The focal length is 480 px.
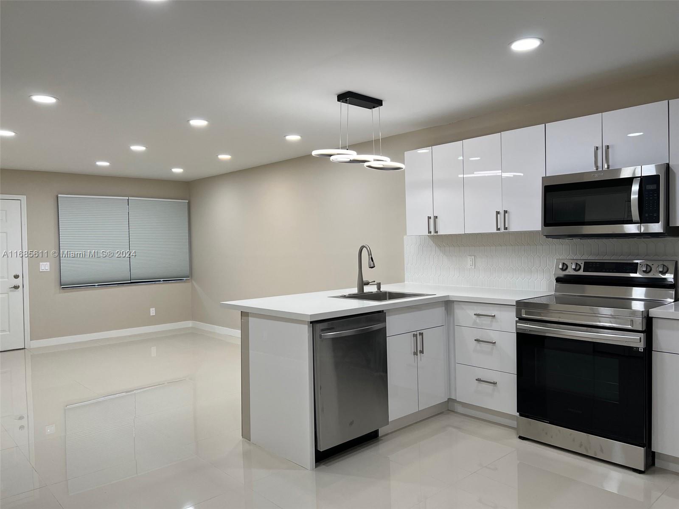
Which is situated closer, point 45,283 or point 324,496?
point 324,496

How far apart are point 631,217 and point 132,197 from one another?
6.68 metres

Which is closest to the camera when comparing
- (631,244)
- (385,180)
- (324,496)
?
(324,496)

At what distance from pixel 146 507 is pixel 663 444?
2764 millimetres

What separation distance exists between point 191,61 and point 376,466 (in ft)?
8.53

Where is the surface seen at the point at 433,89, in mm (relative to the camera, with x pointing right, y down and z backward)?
(659, -1164, -3391)

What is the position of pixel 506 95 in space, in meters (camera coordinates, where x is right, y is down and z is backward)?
(1.23, -1.18, -3.57)

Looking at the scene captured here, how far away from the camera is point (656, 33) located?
253 cm

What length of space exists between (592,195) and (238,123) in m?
2.86

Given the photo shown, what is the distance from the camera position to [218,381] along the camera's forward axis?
4730 millimetres

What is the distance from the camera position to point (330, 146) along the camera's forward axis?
206 inches

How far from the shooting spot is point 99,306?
7.06 m

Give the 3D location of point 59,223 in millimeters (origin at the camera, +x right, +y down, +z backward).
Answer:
(-3896, -434, -6703)

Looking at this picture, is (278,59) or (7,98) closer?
(278,59)

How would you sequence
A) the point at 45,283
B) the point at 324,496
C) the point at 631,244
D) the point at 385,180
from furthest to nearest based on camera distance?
the point at 45,283
the point at 385,180
the point at 631,244
the point at 324,496

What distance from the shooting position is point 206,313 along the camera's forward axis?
7660mm

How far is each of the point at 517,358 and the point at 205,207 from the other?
5.68m

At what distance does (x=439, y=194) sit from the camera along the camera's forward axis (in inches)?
159

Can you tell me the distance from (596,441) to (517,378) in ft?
1.84

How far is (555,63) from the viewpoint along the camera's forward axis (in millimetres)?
2939

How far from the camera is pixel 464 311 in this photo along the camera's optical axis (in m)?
3.57

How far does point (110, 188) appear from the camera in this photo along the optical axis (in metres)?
7.18
